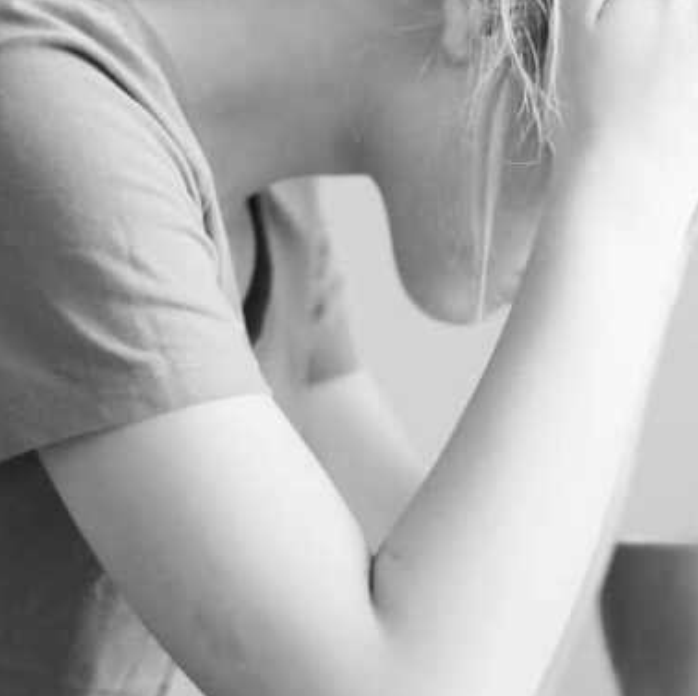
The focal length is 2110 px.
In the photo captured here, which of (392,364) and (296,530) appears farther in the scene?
(392,364)

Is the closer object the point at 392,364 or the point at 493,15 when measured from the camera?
the point at 493,15

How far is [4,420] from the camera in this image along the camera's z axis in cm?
73

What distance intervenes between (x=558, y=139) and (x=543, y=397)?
13cm

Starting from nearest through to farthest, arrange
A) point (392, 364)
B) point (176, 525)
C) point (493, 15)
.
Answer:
point (176, 525), point (493, 15), point (392, 364)

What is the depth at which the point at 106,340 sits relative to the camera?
718mm

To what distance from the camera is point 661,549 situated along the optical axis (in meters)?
1.01

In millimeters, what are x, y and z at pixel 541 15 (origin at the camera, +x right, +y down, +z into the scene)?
(78, -134, 850)

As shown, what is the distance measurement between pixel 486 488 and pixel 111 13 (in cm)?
25

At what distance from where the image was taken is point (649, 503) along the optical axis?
1838mm

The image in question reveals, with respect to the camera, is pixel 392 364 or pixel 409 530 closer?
pixel 409 530

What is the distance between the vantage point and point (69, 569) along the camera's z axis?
836 mm

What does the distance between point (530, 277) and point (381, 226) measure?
3.65 ft

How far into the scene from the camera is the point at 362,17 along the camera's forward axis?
36.0 inches

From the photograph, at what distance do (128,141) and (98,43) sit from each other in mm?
54

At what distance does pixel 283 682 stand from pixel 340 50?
1.08ft

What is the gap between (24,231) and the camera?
74 cm

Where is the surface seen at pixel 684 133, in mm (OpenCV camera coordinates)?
(130, -83, 815)

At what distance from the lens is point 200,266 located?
0.76m

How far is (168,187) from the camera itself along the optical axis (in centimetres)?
77

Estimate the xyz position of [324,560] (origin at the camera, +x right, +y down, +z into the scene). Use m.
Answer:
(-0.01, 0.07, 0.71)

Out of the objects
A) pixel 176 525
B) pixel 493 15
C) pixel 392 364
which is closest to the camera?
pixel 176 525

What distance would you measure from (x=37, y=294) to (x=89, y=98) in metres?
0.08
